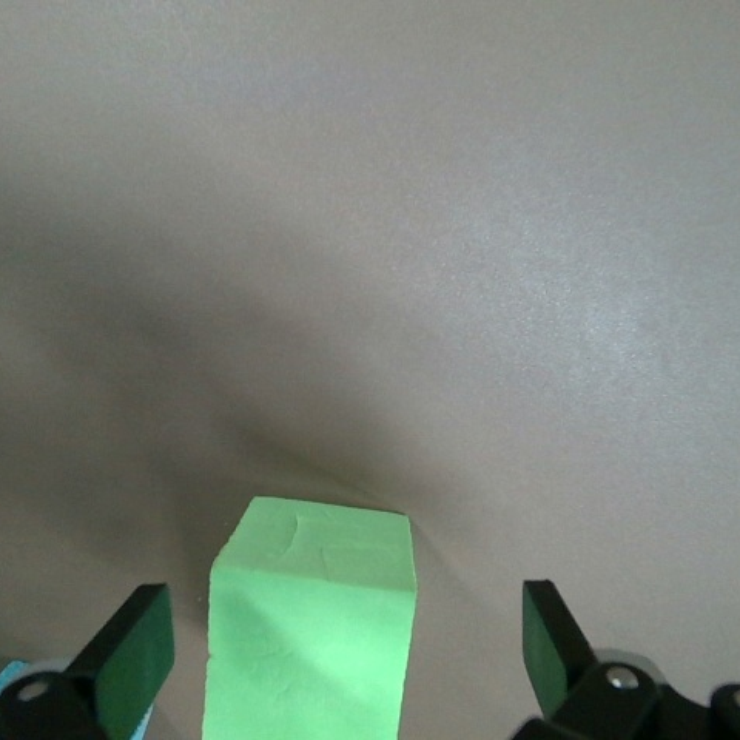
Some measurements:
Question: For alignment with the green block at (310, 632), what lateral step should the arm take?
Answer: Left 11 mm.

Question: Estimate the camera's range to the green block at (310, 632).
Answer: 171 mm.

